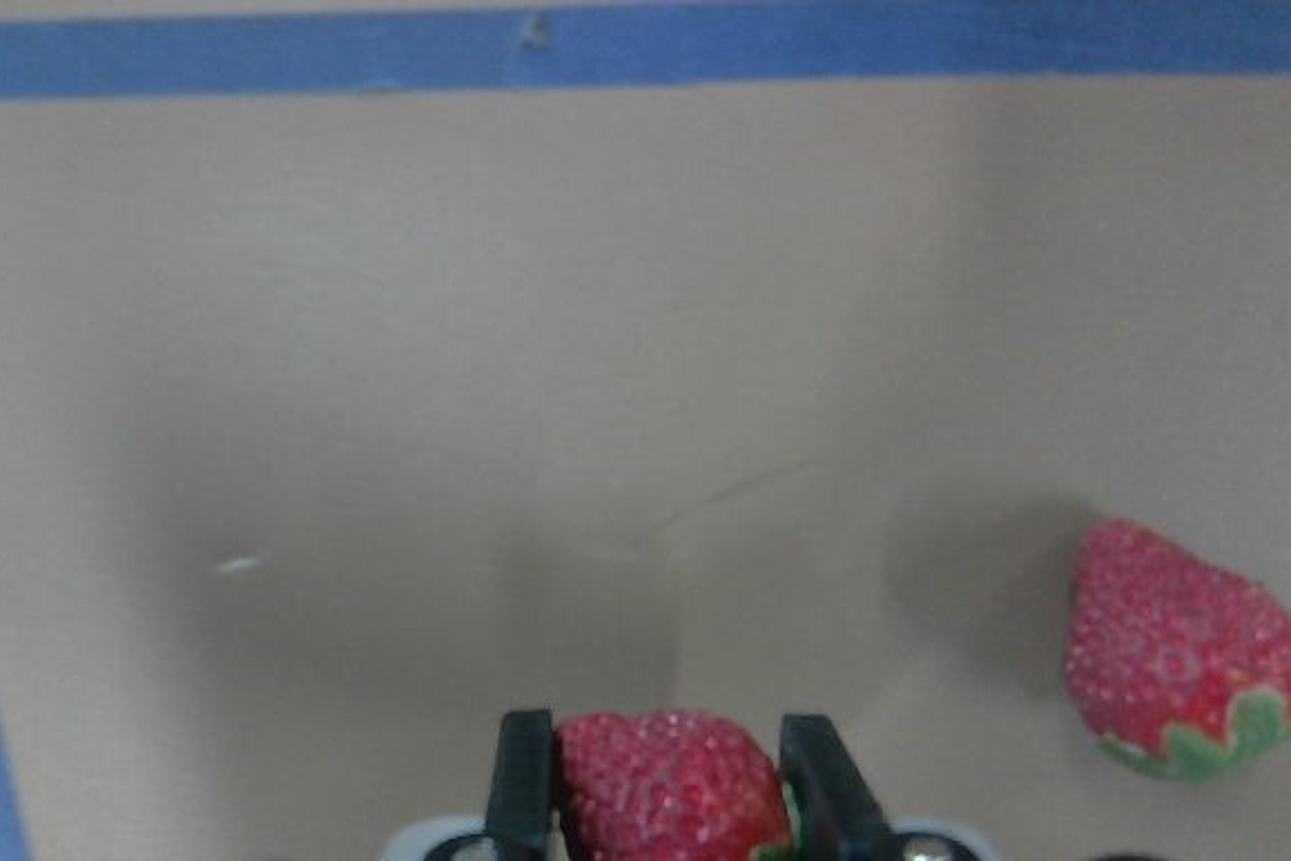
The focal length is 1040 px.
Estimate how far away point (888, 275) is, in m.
0.146
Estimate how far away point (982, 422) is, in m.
0.152
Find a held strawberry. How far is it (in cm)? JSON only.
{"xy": [672, 826], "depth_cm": 13.2}
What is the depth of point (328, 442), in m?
0.157
